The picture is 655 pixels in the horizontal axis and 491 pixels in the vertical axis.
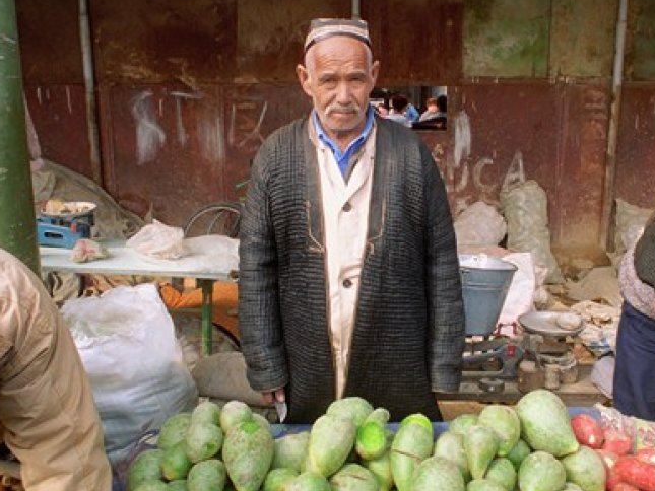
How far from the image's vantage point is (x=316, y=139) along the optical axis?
221cm

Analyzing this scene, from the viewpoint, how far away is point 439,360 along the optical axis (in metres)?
2.31

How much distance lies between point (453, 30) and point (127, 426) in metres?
5.01

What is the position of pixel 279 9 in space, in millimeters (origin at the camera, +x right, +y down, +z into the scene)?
(-427, -2145, 6026)

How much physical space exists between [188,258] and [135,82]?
2.85m

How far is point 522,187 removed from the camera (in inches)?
251

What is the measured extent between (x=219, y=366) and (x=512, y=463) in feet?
6.98

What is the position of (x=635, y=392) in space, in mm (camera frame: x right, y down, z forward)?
(1231, 588, 2531)

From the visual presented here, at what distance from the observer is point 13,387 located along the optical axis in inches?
52.9

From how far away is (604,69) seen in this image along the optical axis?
6.20 m

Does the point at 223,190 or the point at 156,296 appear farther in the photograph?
the point at 223,190

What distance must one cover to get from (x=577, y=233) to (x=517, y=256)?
5.52ft

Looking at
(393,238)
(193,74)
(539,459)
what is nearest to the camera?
(539,459)

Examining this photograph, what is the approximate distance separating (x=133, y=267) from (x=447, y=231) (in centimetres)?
220

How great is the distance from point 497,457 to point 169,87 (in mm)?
5375

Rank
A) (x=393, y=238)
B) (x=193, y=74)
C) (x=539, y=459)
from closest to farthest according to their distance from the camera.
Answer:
(x=539, y=459), (x=393, y=238), (x=193, y=74)

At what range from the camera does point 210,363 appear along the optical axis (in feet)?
11.6

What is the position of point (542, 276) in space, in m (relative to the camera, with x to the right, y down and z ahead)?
(1.96, 0.28, 5.82)

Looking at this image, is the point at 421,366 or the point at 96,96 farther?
the point at 96,96

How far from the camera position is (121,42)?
614 cm

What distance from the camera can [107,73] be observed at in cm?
621

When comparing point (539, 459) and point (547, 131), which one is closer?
point (539, 459)

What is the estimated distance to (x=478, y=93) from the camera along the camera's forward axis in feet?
20.5
